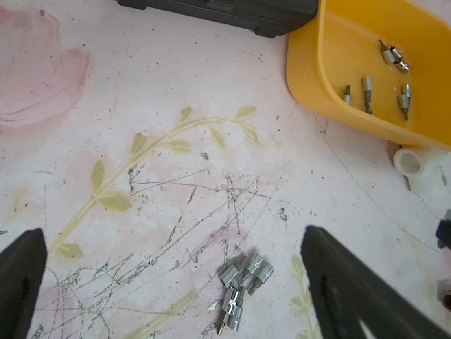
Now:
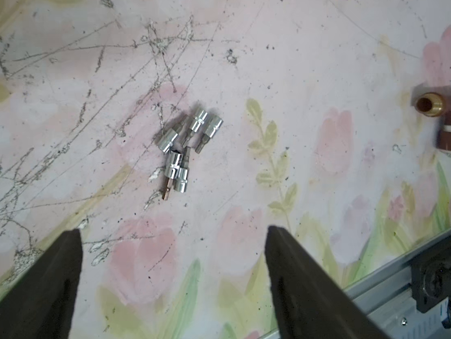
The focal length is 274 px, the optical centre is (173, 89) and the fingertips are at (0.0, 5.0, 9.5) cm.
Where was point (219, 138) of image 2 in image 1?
[268, 285]
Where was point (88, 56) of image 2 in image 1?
[185, 191]
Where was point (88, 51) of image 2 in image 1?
[186, 187]
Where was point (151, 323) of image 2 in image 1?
out of view
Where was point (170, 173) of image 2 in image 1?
[228, 308]
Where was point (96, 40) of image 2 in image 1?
[192, 180]
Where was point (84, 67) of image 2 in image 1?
[181, 198]
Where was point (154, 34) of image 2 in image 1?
[230, 184]
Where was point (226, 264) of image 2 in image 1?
out of view
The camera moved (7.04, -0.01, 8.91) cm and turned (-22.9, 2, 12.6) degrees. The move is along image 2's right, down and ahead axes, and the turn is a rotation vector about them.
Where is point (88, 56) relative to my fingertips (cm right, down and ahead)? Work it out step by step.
Match in image 1: (185, 191)
Lens distortion: small
With the camera's turn undone = (185, 191) rotated by (22.9, -2, -12.6) degrees = (184, 74)
Shift in x = 184 - 88 = 96 px
Pixels from centre = 184 - 173 = 11 px
Depth = (focal length * move right - pixels from centre * move ahead) / shift = (274 * 7.04 - 11 * 8.91) / 96 = (1928.96 - 98.01) / 96 = 1830.95 / 96 = 19.1 cm
Right of the camera: about -5.9 cm
Down from the camera: about -2.1 cm
Offset = (right, down, depth) - fingertips = (-5.9, -2.1, 19.1) - (0.0, 5.0, 9.5) = (-5.9, -7.1, 9.6) cm
Is that point where the fingertips would close? no
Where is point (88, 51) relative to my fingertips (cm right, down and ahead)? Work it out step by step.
Match in image 1: (186, 187)
Lens distortion: small
With the camera's turn undone = (186, 187) rotated by (22.9, -2, -12.6) degrees = (184, 71)
Shift in x = 184 - 88 = 96 px
Pixels from centre = 184 - 173 = 11 px
Depth = (focal length * move right - pixels from centre * move ahead) / shift = (274 * 7.04 - 11 * 8.91) / 96 = (1928.96 - 98.01) / 96 = 1830.95 / 96 = 19.1 cm
Right of the camera: about -5.9 cm
Down from the camera: about -2.5 cm
Offset = (right, down, depth) - fingertips = (-5.9, -2.5, 19.1) - (0.0, 5.0, 9.5) = (-5.9, -7.5, 9.6) cm
Is that point where the fingertips would close? no
